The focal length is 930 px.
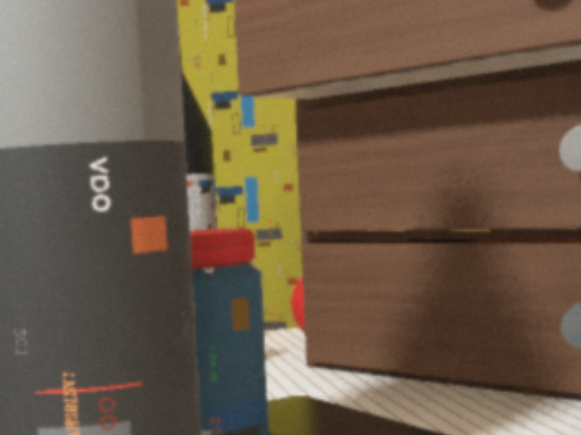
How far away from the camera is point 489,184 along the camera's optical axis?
589 millimetres

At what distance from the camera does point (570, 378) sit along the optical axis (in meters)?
0.561

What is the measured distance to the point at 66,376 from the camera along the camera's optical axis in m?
0.310

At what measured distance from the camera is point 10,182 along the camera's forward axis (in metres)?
0.309

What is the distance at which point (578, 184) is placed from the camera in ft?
1.818

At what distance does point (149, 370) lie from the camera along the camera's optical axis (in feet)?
1.057

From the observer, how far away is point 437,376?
0.619m

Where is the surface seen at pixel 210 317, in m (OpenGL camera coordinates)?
(-0.035, -0.044, -0.406)

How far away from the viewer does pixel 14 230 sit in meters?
0.310

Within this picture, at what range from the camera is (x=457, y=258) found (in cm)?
60.5

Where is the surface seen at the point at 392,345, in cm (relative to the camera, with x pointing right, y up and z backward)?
(6.8, -8.7, -63.9)
